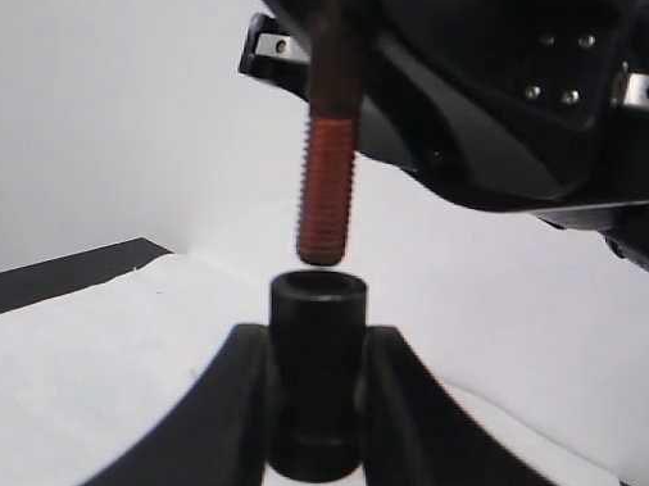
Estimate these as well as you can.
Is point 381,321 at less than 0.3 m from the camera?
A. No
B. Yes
A. No
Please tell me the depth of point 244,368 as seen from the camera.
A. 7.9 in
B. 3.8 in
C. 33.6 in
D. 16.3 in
B. 3.8 in
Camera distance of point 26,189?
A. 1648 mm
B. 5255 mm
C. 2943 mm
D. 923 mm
D. 923 mm
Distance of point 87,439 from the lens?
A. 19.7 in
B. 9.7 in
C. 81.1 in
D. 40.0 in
A. 19.7 in
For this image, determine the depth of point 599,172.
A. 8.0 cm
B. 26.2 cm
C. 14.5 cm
C. 14.5 cm
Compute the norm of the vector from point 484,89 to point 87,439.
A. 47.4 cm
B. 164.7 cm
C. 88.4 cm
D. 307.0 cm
A. 47.4 cm
